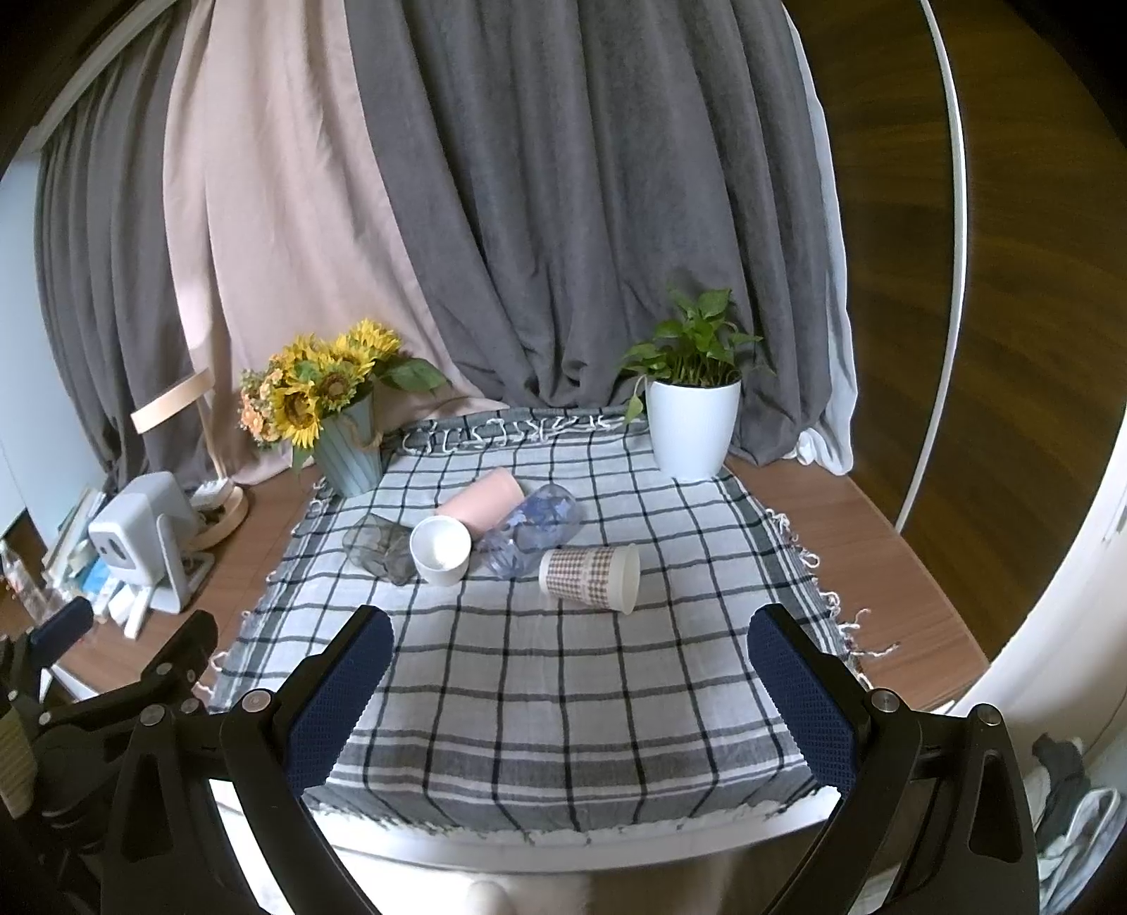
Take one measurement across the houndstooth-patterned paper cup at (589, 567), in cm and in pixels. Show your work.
True span ≈ 5.8 cm
Opposite edges: (586, 605), (592, 547)
Span in the image = √((592 − 586)² + (605 − 547)²) = 58 px
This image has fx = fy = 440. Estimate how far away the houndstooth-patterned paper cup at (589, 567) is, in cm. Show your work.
Depth = focal length × true span / span in the image = 440 × 5.8 / 58 = 44.0 cm
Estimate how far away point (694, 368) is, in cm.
58.9
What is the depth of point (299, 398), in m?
0.497
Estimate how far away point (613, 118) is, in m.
0.494
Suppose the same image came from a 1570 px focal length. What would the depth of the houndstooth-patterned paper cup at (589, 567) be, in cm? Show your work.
Depth = focal length × true span / span in the image = 1570 × 5.8 / 58 = 157.0 cm
